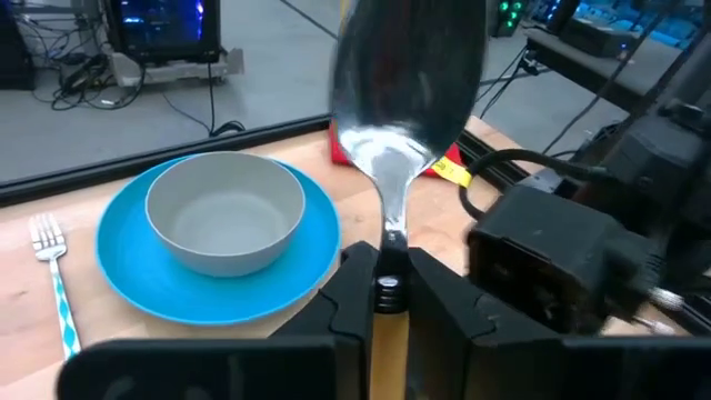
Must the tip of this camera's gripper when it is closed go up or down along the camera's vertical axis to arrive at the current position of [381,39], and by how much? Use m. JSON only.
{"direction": "up", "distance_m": 0.064}

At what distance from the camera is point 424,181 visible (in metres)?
0.591

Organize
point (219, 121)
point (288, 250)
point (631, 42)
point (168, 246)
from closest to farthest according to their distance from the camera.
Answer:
point (168, 246) → point (288, 250) → point (631, 42) → point (219, 121)

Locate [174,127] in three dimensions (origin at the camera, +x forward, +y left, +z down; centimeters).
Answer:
(199.7, 102.2, -42.7)

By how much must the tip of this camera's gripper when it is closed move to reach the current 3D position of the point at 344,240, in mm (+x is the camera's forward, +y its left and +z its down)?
(352, 27, 28)

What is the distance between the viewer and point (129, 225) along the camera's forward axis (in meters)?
0.390

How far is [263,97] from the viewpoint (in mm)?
2439

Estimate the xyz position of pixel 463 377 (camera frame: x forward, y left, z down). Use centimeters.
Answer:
(6.2, -1.8, 3.0)

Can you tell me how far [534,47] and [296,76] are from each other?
2123 millimetres

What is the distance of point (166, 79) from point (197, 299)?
7.408ft

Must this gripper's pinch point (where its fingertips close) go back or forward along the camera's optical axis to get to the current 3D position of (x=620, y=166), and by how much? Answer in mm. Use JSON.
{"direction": "forward", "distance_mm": 65}

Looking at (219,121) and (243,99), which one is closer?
(219,121)

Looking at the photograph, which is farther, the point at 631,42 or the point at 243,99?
the point at 243,99

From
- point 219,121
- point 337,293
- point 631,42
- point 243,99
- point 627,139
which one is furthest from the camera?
point 243,99

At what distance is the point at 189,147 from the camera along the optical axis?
0.496m

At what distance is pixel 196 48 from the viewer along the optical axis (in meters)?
2.272

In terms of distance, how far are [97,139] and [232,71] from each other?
0.950m

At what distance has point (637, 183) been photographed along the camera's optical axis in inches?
6.59

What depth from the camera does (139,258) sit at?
0.372 m

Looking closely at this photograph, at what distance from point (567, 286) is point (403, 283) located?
0.077 metres

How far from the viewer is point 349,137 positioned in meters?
0.104

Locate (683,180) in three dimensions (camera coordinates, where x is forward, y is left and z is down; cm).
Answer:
(15.8, -14.5, -1.0)

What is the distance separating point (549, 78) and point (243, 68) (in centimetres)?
289.6

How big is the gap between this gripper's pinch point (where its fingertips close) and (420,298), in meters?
0.025

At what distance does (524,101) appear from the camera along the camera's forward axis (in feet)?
9.721

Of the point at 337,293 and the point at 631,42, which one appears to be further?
the point at 631,42

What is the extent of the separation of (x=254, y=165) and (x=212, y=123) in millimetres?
1851
